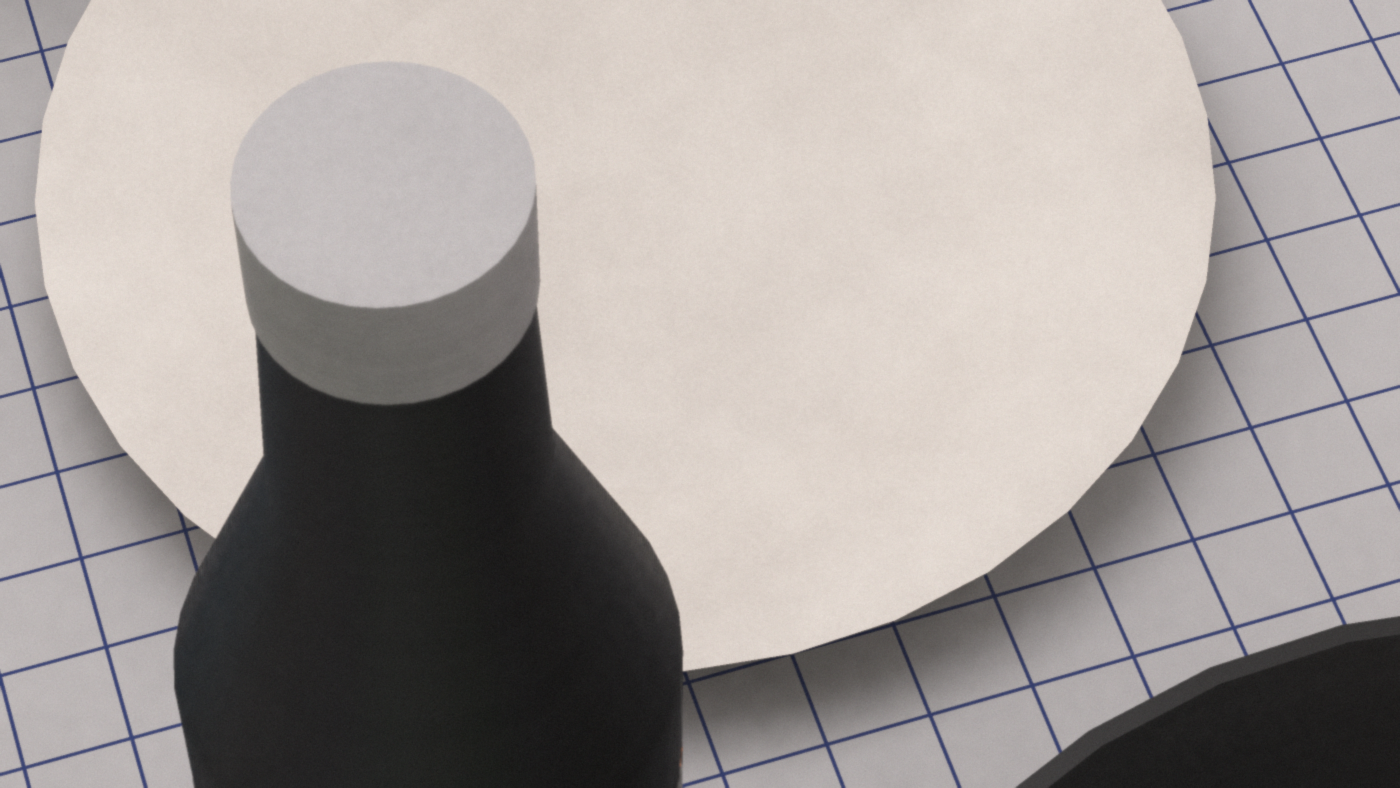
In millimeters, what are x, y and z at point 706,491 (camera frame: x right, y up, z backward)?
(1, -16, -635)

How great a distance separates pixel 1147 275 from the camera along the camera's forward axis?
2.119 feet

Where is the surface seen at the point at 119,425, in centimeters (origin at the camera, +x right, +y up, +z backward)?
(-9.2, -0.5, -62.6)

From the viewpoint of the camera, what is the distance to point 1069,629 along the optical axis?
628mm

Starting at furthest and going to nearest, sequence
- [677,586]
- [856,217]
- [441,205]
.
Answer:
[856,217] > [677,586] > [441,205]

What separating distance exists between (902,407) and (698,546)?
0.145ft

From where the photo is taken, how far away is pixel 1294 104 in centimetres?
68.6

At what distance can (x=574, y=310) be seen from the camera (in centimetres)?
65.6

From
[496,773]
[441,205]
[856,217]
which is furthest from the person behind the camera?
[856,217]

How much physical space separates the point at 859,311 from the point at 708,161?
40 mm

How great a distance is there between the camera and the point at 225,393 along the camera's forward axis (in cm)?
63.6

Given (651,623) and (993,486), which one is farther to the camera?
(993,486)

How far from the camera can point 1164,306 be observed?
64.1cm

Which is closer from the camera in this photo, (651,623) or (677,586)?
(651,623)

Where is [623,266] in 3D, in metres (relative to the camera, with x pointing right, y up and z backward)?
(-0.013, 0.021, -0.661)

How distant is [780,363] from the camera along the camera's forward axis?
2.134 ft

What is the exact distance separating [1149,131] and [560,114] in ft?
0.329

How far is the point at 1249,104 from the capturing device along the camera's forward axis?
686mm

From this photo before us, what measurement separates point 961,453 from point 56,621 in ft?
0.479

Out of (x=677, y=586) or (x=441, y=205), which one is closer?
(x=441, y=205)

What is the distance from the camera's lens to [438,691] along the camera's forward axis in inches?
17.06

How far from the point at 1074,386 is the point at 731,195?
72 mm

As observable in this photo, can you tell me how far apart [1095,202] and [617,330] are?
0.082 metres
